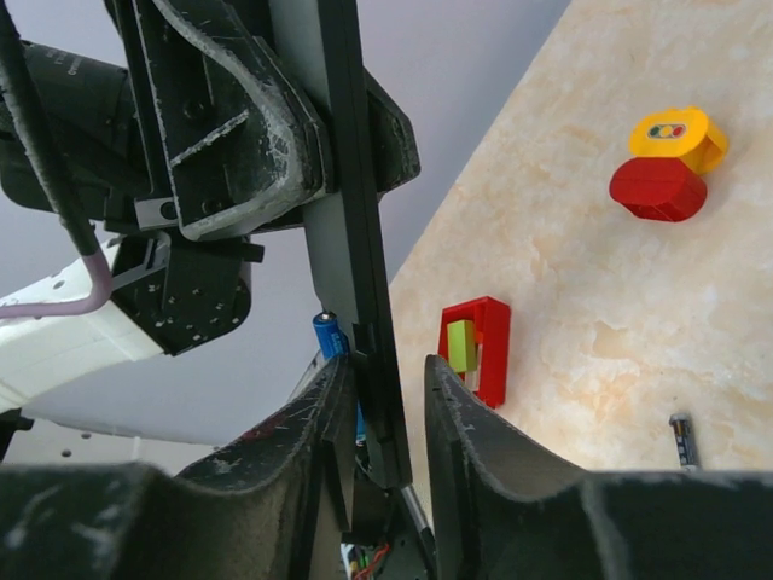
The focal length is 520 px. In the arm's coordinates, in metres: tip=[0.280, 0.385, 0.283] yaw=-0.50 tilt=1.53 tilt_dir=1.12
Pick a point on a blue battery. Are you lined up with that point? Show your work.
Blue battery: at (333, 344)
Going straight down, the gripper lands at: (389, 365)
Offset right in the picture ≈ 0.000 m
Offset up in the picture ≈ -0.001 m
Picture right, in the arm's axes = (cos(yaw), sin(yaw)) = (cos(-0.50), sin(-0.50)) = (0.878, -0.479)
Picture up, in the arm's axes = (-sin(yaw), cos(yaw)) = (0.479, 0.878)
Move = offset right * picture right + offset up * picture up = 0.000 * (0.878, -0.479) + (-0.001) * (0.479, 0.878) = (0.000, -0.001) m
Goal = tip + move = (0.280, 0.385) + (0.000, -0.001) = (0.280, 0.384) m
Length of the move = sqrt(0.000^2 + (-0.001)^2) = 0.001 m
Lined up (within 0.02 m)? 0.001 < 0.02, so yes
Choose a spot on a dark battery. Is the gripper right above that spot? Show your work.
Dark battery: at (679, 419)
Going straight down, the gripper lands at: (389, 365)
Offset right in the picture ≈ -0.026 m (as if seen from straight overhead; perspective puts the point's pixel right of the landing spot)
Offset up in the picture ≈ 0.062 m (as if seen from straight overhead; perspective puts the point's pixel below the landing spot)
Picture right, in the arm's axes = (cos(yaw), sin(yaw)) = (cos(-0.50), sin(-0.50)) = (0.878, -0.479)
Picture up, in the arm's axes = (-sin(yaw), cos(yaw)) = (0.479, 0.878)
Move = offset right * picture right + offset up * picture up = -0.026 * (0.878, -0.479) + 0.062 * (0.479, 0.878) = (0.007, 0.067) m
Goal = tip + move = (0.280, 0.385) + (0.007, 0.067) = (0.287, 0.452) m
Length of the move = sqrt(0.007^2 + 0.067^2) = 0.067 m
Lined up (within 0.02 m)? 0.067 >= 0.02, so no
